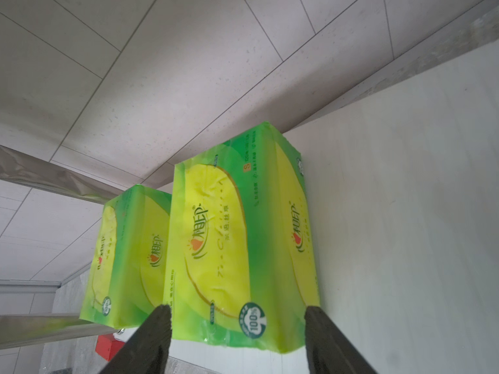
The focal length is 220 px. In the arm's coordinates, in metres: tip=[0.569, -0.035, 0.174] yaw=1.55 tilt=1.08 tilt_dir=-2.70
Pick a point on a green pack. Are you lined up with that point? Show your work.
Green pack: at (230, 241)
Going straight down, the gripper lands at: (266, 313)
Gap right in the image ≈ -0.021 m
Gap up in the image ≈ 0.037 m
Image right, in the arm's axes = (cos(yaw), sin(yaw)) = (cos(1.55), sin(1.55)) = (0.021, 1.000)
Image up, in the arm's axes = (-sin(yaw), cos(yaw)) = (-1.000, 0.021)
Move = gap right × image right + gap up × image up = -0.021 × (0.021, 1.000) + 0.037 × (-1.000, 0.021) = (-0.037, -0.020) m
Goal = tip + move = (0.569, -0.035) + (-0.037, -0.020) = (0.532, -0.055) m
Distance to move = √((-0.037)² + (-0.020)²) = 0.042 m
Lined up (within 0.02 m)? 0.042 ≥ 0.02, so no
